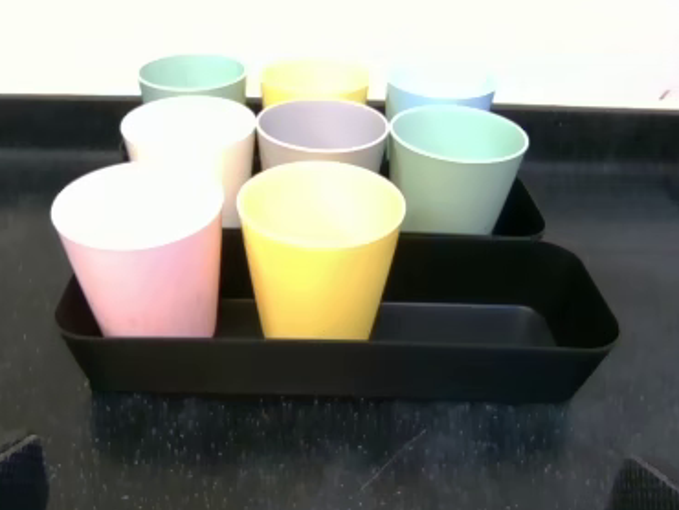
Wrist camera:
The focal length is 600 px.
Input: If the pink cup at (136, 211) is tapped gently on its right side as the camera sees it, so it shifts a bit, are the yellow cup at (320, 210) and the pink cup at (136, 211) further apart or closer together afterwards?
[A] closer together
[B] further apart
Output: B
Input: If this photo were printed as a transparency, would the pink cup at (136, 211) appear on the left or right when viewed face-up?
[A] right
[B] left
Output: B
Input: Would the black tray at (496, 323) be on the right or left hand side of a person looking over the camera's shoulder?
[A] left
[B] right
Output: B
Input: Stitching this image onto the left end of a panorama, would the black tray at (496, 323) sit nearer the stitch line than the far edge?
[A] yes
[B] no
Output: A
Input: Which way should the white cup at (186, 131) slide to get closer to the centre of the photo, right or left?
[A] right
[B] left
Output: A
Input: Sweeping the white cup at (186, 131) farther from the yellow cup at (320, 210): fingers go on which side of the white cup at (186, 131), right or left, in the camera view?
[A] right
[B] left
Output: A
